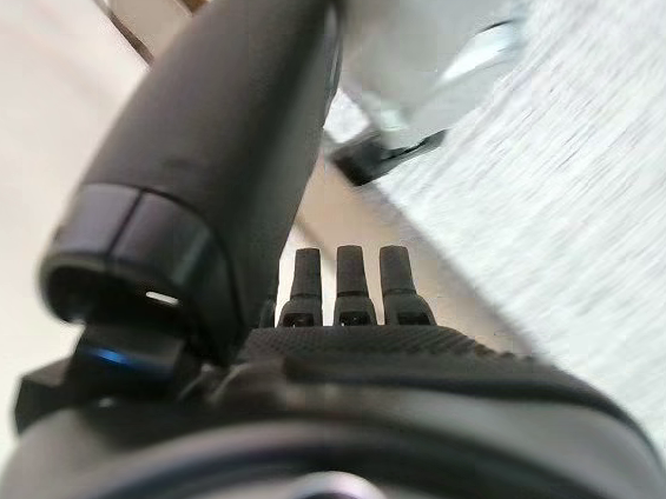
**Question:** Length of the straight line joining the point at (508, 225) and the point at (523, 340) in cm?
**Answer:** Around 19.8 centimetres, point to point.

**Question:** Would the point at (650, 323) be more than 100 centimetres from the camera in this shot?
**Answer:** nope

**Question:** what is distance of the point at (523, 340) to the camera
Use cm.
**Answer:** Close to 65.1 centimetres.

**Question:** Compute the depth of the point at (508, 225) in camera coordinates. Use cm.
**Answer:** 64.1 centimetres or so.

